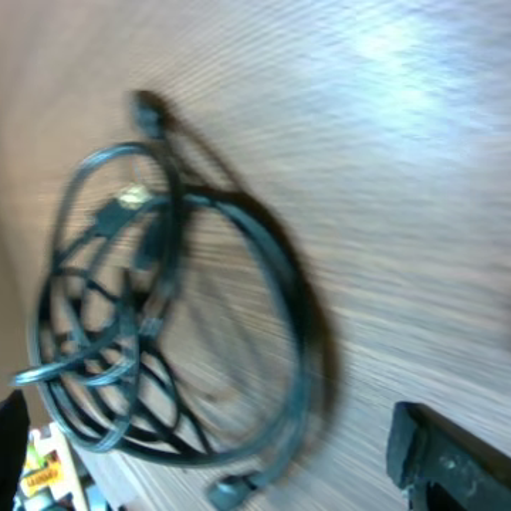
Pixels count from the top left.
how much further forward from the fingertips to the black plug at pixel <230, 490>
0.061 metres
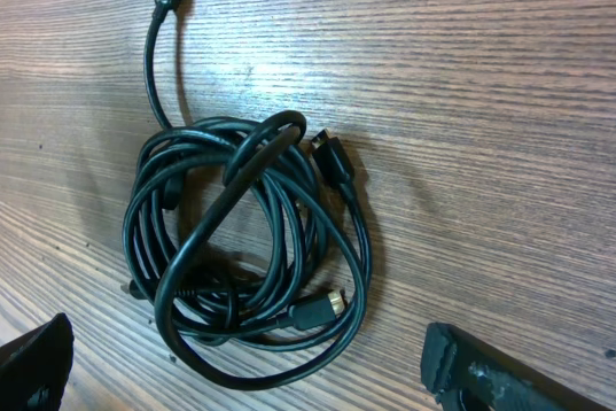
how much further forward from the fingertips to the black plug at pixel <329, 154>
0.093 metres
